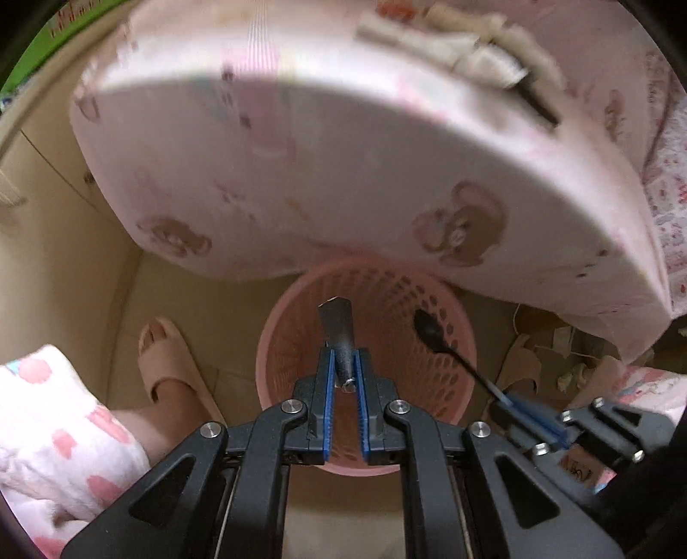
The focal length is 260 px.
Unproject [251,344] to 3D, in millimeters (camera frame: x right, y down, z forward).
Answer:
(-162, 102, 447)

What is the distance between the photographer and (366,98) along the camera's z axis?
2.93 inches

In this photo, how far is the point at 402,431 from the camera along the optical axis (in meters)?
0.072

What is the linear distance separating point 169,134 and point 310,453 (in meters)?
0.150

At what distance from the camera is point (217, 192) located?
0.518 feet

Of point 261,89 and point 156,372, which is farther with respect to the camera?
point 156,372

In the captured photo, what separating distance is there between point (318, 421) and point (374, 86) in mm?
116

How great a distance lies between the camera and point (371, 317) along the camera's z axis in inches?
17.95

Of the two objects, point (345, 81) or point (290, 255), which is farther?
point (290, 255)

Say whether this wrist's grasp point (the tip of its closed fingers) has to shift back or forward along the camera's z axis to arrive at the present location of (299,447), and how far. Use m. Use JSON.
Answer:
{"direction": "back", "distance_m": 0.064}

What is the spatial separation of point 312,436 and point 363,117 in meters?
0.108

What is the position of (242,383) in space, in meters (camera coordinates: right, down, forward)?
(-0.177, 0.172, 0.428)

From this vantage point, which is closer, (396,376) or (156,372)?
(156,372)

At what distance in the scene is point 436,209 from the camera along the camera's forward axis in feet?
0.399

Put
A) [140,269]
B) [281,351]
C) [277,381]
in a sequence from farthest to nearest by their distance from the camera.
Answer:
[140,269], [281,351], [277,381]

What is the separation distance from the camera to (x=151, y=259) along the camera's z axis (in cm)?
44.5

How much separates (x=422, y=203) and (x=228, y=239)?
21.9 centimetres

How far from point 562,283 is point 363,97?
178 mm

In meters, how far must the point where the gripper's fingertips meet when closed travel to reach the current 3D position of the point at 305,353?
0.347

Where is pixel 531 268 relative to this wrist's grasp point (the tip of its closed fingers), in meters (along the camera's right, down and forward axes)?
(0.127, -0.047, 0.012)

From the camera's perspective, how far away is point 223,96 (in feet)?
0.250

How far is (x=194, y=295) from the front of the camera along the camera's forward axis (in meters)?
0.447

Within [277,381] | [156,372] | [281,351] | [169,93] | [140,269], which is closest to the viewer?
[169,93]

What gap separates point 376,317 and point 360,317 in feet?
0.102

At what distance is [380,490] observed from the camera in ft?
1.350

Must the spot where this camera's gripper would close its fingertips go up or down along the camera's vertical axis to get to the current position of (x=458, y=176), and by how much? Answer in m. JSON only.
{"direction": "up", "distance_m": 0.081}

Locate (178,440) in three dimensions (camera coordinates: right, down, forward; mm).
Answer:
(-230, 216, 273)
